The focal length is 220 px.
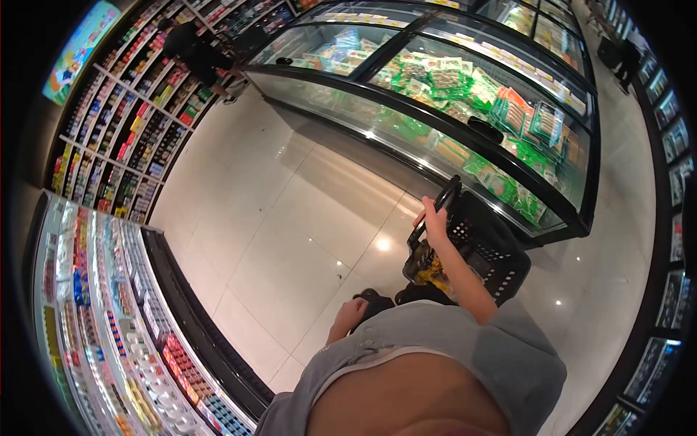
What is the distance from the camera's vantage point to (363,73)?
0.626 m

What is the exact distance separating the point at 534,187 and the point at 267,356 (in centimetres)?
176.7

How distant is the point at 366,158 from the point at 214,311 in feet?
5.578

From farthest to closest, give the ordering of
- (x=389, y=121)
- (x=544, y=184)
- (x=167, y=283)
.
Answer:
(x=167, y=283)
(x=389, y=121)
(x=544, y=184)

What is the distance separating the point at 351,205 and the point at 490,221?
86.7cm

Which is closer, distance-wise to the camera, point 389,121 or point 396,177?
point 389,121

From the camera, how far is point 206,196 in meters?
1.646

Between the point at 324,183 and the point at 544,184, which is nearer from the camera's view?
the point at 544,184

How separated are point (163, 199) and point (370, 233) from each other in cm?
246.0

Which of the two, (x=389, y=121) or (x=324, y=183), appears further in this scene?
(x=324, y=183)

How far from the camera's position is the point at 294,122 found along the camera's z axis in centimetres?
148.7

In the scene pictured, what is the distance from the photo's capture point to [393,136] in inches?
36.98

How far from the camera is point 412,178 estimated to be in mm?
1362

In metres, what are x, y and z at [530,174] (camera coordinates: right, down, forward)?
(0.497, -0.152, 0.489)

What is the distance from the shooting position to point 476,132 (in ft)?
1.723

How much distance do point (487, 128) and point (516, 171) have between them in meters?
0.146

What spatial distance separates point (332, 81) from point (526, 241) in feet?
3.198

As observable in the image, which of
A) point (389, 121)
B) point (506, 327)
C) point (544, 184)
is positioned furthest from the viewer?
point (389, 121)

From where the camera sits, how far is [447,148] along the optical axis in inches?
33.60

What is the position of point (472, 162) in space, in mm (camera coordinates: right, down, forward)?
(500, -284, 850)

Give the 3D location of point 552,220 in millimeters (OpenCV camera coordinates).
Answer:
(854, -31, 696)

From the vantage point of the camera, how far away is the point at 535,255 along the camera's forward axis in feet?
3.583

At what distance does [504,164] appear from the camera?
51.9cm
